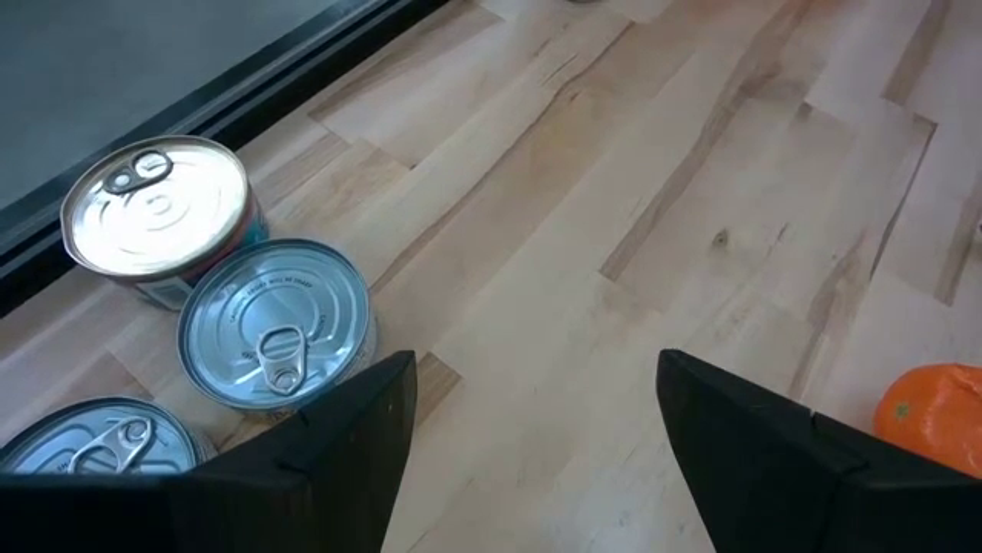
axial distance tip to the orange seen at column 929, row 409: 8.4cm
the orange seen at column 929, row 409 left-right relation to gripper: Right
Vertical TCP aim correction toward the orange seen at column 929, row 409 (wrist cam): Down
